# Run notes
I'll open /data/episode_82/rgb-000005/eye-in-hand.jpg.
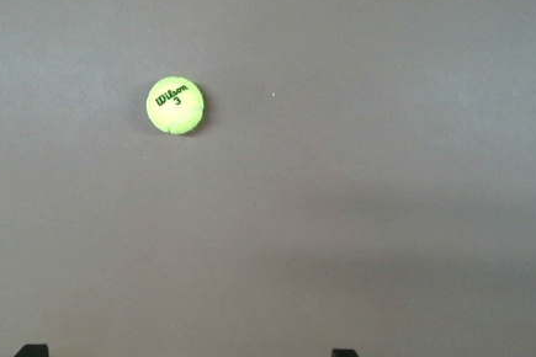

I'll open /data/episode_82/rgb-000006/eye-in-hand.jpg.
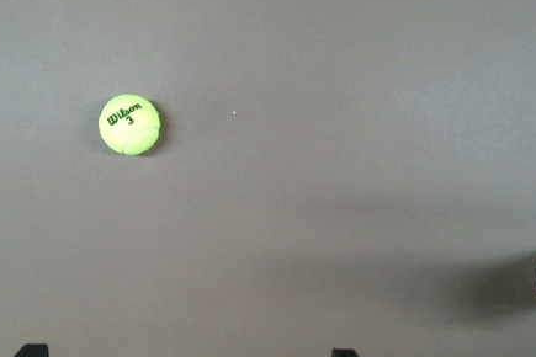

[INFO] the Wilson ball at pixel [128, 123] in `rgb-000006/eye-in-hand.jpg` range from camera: 0.52 m
